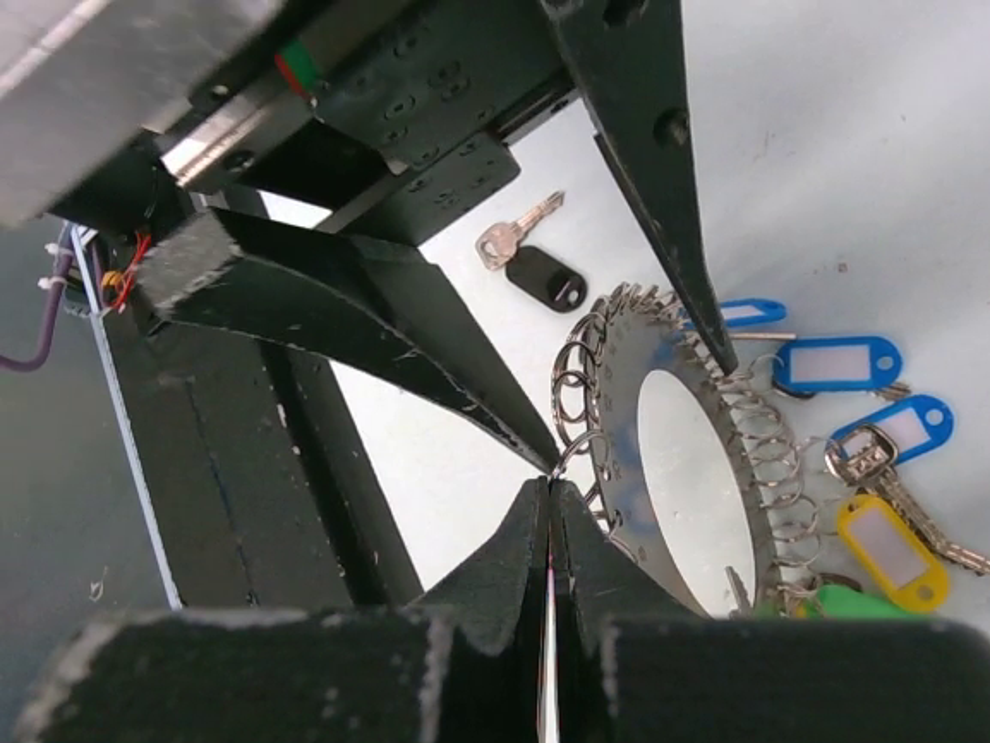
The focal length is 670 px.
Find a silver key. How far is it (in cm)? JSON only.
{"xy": [501, 239], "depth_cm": 35.0}
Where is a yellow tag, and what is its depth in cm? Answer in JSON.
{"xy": [882, 541], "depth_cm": 25.8}
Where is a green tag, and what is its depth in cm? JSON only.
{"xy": [836, 601], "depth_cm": 25.1}
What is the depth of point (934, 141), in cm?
27.4
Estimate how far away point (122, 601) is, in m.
0.433
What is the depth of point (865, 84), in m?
0.288
